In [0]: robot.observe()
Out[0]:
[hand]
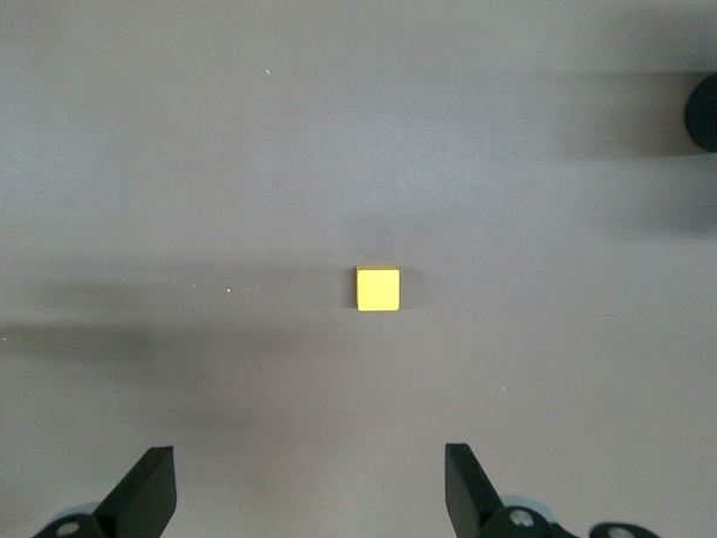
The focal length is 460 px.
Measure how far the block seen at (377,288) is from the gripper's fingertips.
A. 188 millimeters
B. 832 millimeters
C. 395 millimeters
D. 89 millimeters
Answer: C
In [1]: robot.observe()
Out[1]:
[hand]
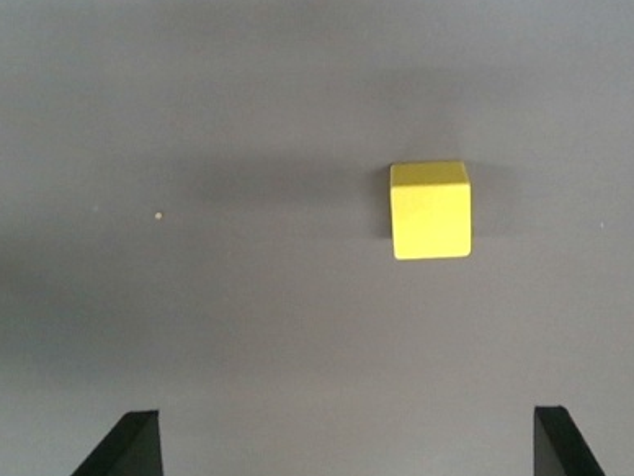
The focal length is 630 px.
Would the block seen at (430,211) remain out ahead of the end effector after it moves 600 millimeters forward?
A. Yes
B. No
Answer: B
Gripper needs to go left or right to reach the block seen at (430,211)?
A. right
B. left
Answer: A
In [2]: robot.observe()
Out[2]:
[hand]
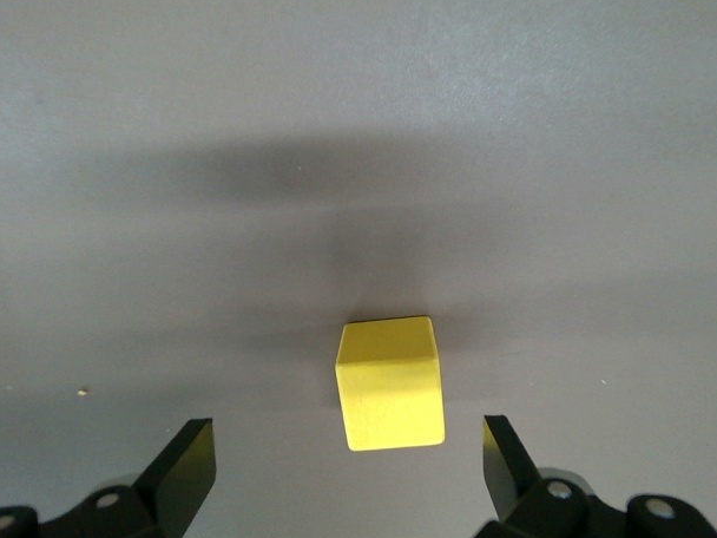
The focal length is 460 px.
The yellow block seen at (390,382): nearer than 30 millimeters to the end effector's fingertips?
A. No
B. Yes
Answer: A
